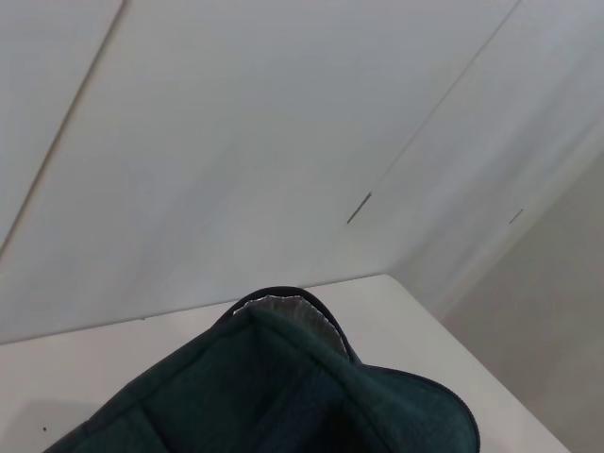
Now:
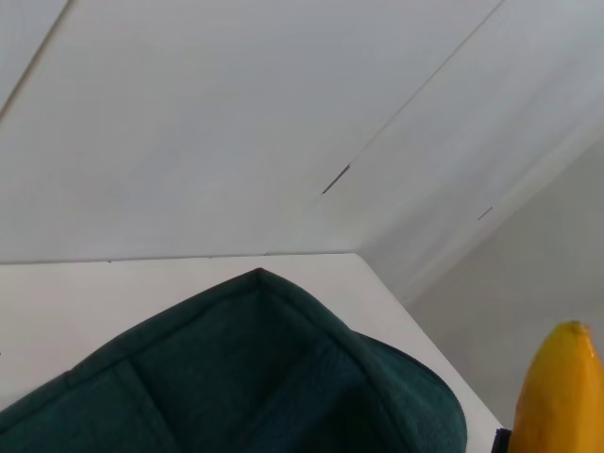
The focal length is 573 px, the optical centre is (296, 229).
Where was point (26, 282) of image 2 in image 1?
[65, 352]
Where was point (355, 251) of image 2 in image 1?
[385, 272]
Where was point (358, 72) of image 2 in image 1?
[368, 107]
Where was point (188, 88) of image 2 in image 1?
[202, 150]
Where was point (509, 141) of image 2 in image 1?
[531, 145]
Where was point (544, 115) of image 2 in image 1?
[564, 115]
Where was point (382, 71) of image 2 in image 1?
[393, 102]
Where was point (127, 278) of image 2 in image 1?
[162, 333]
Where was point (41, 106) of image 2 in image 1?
[63, 189]
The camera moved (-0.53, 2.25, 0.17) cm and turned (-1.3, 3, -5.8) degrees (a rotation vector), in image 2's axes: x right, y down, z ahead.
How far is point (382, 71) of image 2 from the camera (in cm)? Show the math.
In image 1: (393, 102)
Lens distortion: small
Corrected for the turn = (393, 102) rotated by (1.3, -3, 5.8) degrees = (376, 98)
Parallax in y = 98 − 71 = 27 px
Pixels from centre = 98 − 229 = -131 px
Depth = (focal length × move down − pixels from centre × move ahead) ÷ parallax = (573 × 2.25 − (-131) × 0.17) ÷ 27 = (1289.25 − (-22.27)) ÷ 27 = 1311.52 ÷ 27 = 48.6 cm
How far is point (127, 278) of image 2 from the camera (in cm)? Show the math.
In image 1: (162, 333)
Lens distortion: small
Corrected for the turn = (162, 333) rotated by (1.3, -3, 5.8) degrees = (121, 305)
Parallax in y = 305 − 278 = 27 px
Pixels from centre = 305 − 229 = 76 px
Depth = (focal length × move down − pixels from centre × move ahead) ÷ parallax = (573 × 2.25 − 76 × 0.17) ÷ 27 = (1289.25 − 12.92) ÷ 27 = 1276.33 ÷ 27 = 47.3 cm
